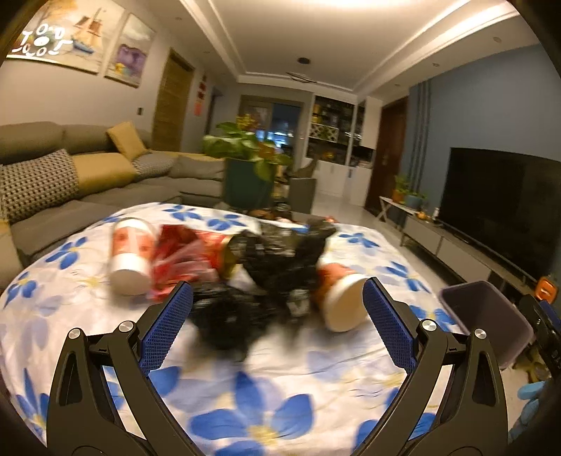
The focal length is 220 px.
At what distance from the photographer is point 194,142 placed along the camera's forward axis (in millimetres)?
3736

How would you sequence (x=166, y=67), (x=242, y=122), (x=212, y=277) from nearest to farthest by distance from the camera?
(x=212, y=277) < (x=166, y=67) < (x=242, y=122)

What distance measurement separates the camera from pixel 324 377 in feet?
0.513

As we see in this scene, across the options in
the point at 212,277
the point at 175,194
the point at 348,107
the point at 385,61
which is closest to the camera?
the point at 212,277

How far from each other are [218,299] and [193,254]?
0.078m

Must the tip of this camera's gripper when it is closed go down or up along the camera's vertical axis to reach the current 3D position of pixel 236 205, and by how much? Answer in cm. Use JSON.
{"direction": "up", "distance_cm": 9.3}

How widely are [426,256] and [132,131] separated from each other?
3.313 m

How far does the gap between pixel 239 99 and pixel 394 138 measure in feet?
11.759

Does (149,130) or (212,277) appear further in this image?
(149,130)

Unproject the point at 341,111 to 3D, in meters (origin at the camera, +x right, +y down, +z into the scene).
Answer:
(1.502, -2.685, 4.430)

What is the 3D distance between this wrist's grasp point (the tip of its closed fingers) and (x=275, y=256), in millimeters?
89

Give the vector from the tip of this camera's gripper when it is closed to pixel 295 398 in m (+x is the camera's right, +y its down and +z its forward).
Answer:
(0.015, 0.112, 0.005)

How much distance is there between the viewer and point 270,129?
186.46 inches

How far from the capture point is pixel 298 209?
2.213 metres

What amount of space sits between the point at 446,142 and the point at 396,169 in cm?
135.2

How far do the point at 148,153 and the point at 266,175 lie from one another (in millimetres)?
1980

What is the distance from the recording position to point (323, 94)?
427.9 centimetres

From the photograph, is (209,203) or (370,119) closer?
(209,203)

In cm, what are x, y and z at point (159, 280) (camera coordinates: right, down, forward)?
(-12.5, 6.0, 19.4)

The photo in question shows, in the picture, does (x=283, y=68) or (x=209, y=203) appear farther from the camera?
(x=283, y=68)

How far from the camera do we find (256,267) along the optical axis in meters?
0.229

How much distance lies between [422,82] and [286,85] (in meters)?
3.053

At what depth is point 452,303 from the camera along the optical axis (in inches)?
12.32

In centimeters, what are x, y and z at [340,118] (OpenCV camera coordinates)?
(148.9, -251.0, 448.1)

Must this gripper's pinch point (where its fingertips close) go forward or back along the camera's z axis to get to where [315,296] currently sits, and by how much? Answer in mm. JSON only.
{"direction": "forward", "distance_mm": 101}

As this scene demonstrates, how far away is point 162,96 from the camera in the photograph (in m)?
2.244

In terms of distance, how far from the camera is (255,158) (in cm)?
60.4
